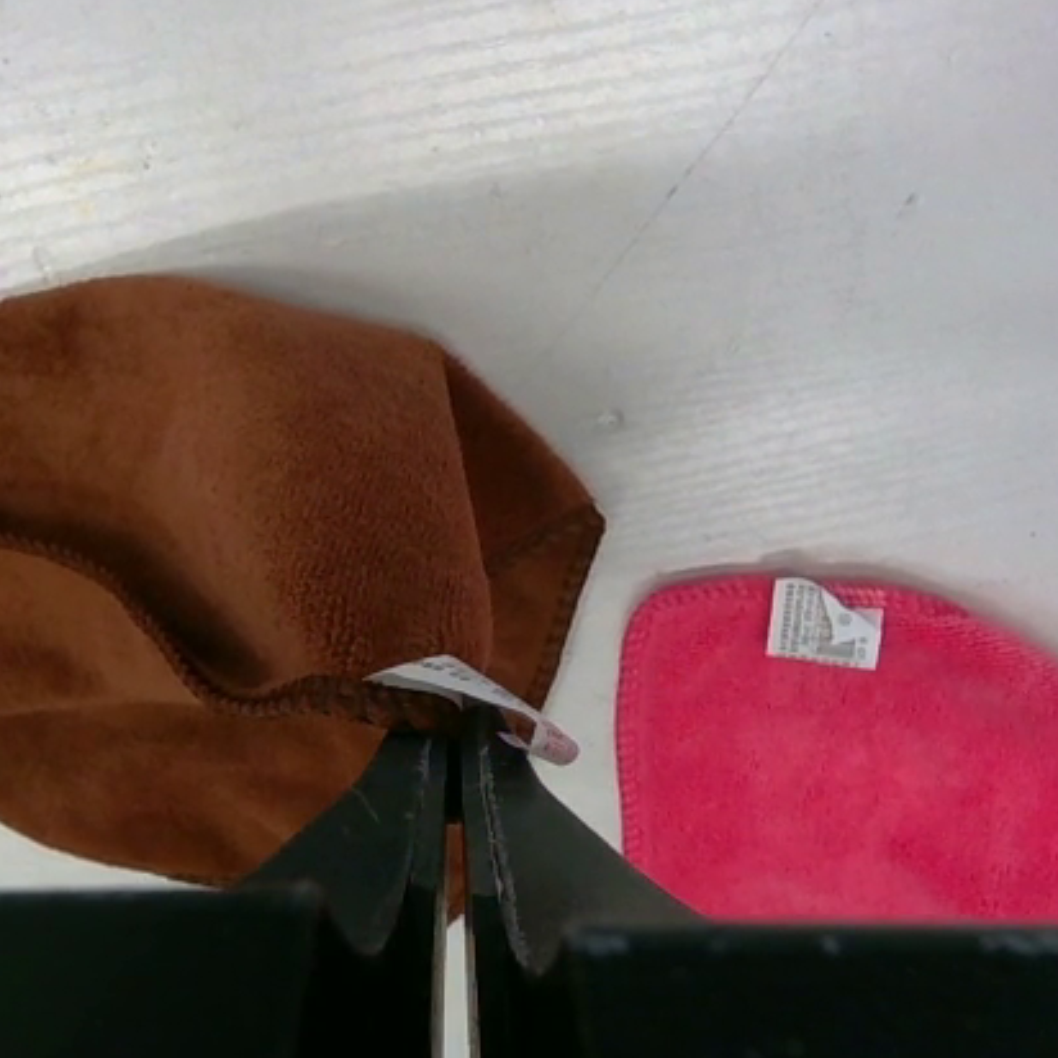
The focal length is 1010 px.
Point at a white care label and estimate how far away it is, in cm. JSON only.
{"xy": [812, 625], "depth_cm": 23.4}
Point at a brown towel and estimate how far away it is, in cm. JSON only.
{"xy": [80, 548], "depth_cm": 24.1}
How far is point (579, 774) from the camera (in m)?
0.269
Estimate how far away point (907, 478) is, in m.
0.230
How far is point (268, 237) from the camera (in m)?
0.221
